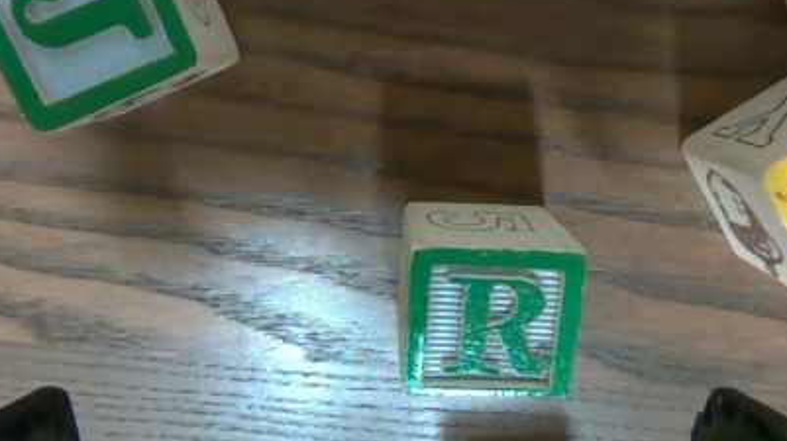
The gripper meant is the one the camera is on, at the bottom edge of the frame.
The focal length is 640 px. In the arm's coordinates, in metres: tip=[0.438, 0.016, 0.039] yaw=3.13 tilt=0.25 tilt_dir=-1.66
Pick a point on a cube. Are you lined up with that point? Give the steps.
Cube: pixel (491, 285)
Spot straight below the gripper: (373, 310)
Error right in the picture ≈ 0.020 m
Error up in the picture ≈ 0.017 m
Picture right, in the arm's axes = (cos(yaw), sin(yaw)) = (cos(3.13), sin(3.13)) = (-1.000, 0.012)
Picture up, in the arm's axes = (-sin(yaw), cos(yaw)) = (-0.012, -1.000)
Move = error right × picture right + error up × picture up = 0.020 × (-1.000, 0.012) + 0.017 × (-0.012, -1.000) = (-0.020, -0.017) m
Goal = tip + move = (0.438, 0.016) + (-0.020, -0.017) = (0.418, -0.001) m
Distance to move = √((-0.020)² + (-0.017)²) = 0.026 m
Lined up (within 0.02 m)? 0.026 ≥ 0.02, so no
